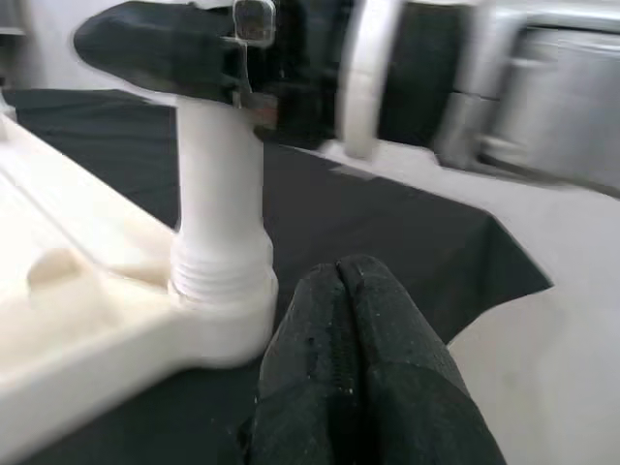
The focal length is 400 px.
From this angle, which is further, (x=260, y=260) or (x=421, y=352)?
(x=260, y=260)

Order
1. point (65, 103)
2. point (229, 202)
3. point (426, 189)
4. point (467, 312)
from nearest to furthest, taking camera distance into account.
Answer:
1. point (229, 202)
2. point (467, 312)
3. point (426, 189)
4. point (65, 103)

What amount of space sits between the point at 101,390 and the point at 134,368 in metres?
0.02

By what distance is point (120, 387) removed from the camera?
201mm

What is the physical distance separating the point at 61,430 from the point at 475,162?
0.21 metres

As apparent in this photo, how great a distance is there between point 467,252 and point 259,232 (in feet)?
0.83

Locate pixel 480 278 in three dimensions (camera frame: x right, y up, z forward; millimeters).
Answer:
(177, -48, 412)

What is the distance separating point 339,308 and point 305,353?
1.3cm

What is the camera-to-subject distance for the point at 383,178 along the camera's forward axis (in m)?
0.54

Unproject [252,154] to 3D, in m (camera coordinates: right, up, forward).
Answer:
(-0.030, 0.039, 0.200)

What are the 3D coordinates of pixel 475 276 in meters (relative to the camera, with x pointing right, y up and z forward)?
(0.166, -0.045, 0.401)

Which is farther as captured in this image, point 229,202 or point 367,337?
point 229,202

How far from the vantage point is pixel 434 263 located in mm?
360

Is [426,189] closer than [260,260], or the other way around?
[260,260]

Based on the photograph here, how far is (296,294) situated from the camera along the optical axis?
8.5cm

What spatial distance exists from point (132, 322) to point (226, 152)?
0.328ft

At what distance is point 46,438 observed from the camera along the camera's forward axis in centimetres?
18.0

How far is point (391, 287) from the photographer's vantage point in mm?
78

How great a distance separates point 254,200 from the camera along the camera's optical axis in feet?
0.71

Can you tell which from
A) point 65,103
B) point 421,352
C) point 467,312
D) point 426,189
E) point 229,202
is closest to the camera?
point 421,352

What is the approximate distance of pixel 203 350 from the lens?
0.747 ft

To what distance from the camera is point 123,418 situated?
0.19 metres
